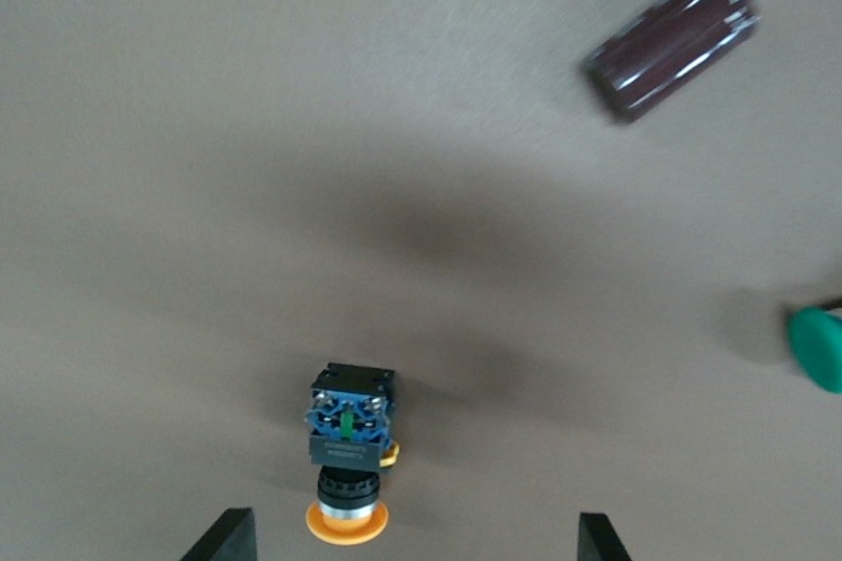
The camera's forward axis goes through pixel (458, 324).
What is the position of the green-capped button expressed in the camera frame? Axes: x right, y down, z forward. Answer in millimetres. [152, 9, 225]
